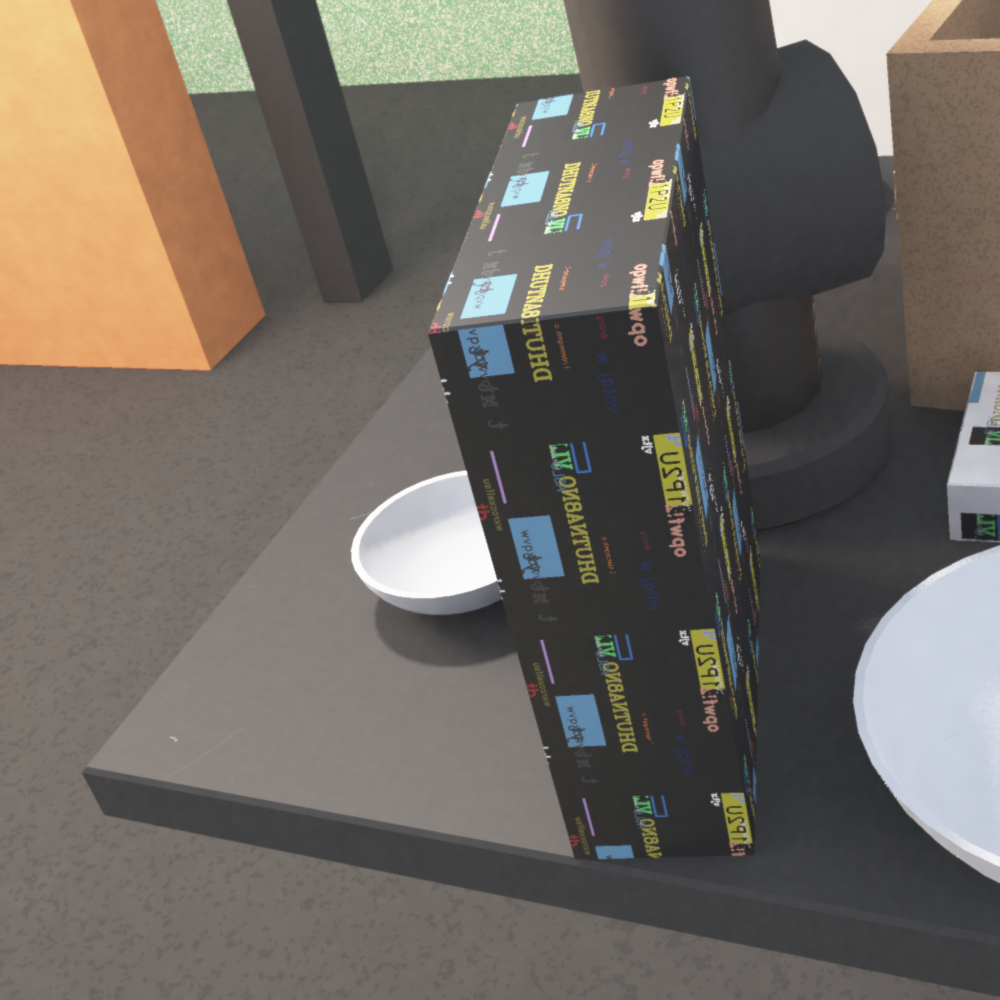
how far away is the bowl at (428, 549) from the box at (613, 467)
Answer in meters. Number only.
=> 0.27
how far away is pixel (66, 315) from pixel (887, 452)
Answer in meters. Number only.
=> 2.41
how far away is pixel (289, 166) from pixel (770, 987)
Answer in meters. Number only.
=> 1.83
how far away is pixel (200, 326) from pixel (733, 860)
Answer in meters. Number only.
=> 2.35
How big is the depth gap between the bowl at (428, 549) and the box at (613, 467), in meters? Number only.
=> 0.26
depth from camera for pixel (770, 987)
Answer in meters. Number only.
=> 1.40
I want to know how far pixel (887, 452) is from the camera. Answer in meters. Number only.
=> 0.65
